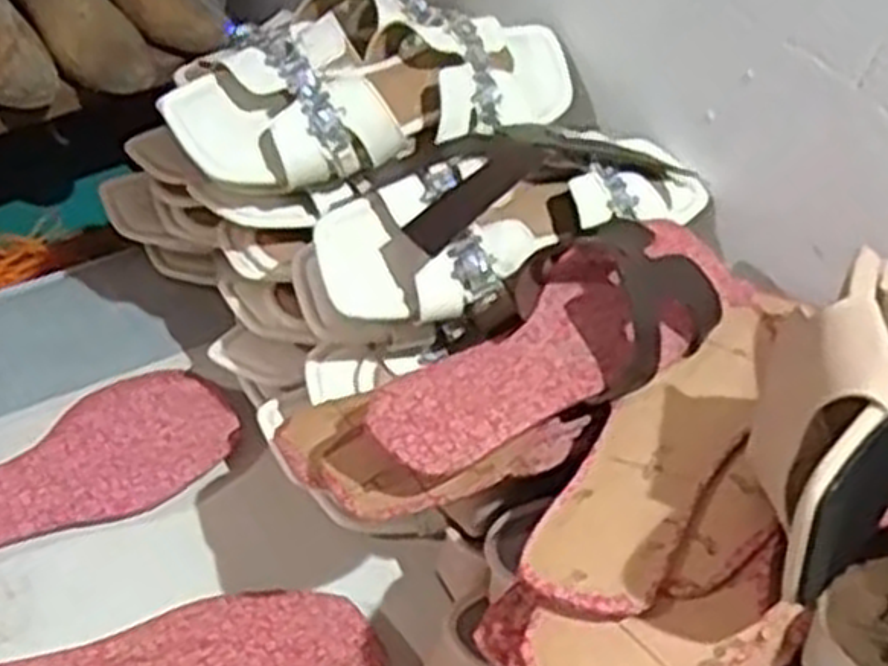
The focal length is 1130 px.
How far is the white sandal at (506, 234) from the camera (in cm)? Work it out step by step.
Edges: (325, 302), (675, 157)
Actual size ≈ 21.7 cm
Size in the image = √((675 − 325)² + (302 − 157)²) = 379 px
Depth = focal length × actual size / size in the image = 1130 × 21.7 / 379 = 64.7 cm
